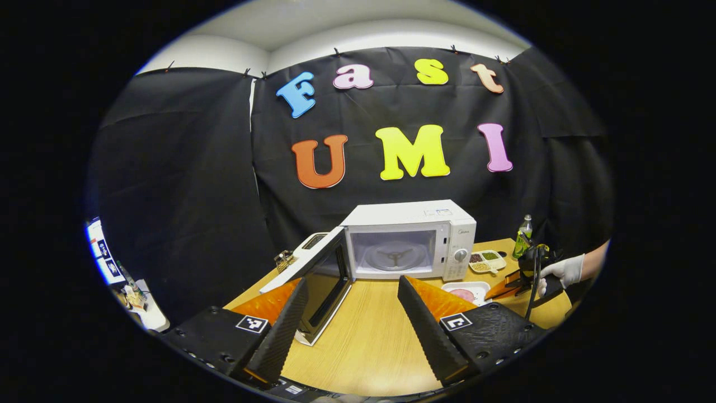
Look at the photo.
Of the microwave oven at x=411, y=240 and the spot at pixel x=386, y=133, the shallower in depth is the microwave oven at x=411, y=240.
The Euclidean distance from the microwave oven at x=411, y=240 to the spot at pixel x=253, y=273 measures eight hundred eighty-four millimetres.
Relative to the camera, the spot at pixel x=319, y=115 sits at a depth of eight hundred nineteen millimetres.
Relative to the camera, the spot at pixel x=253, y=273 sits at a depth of eight hundred thirty-eight millimetres.
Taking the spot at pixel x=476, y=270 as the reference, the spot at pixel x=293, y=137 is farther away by three hundred seventy-five millimetres.
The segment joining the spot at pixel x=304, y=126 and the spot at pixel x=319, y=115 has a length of one hundred five millimetres.
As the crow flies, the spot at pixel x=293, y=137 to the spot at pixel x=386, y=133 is four hundred ninety millimetres.
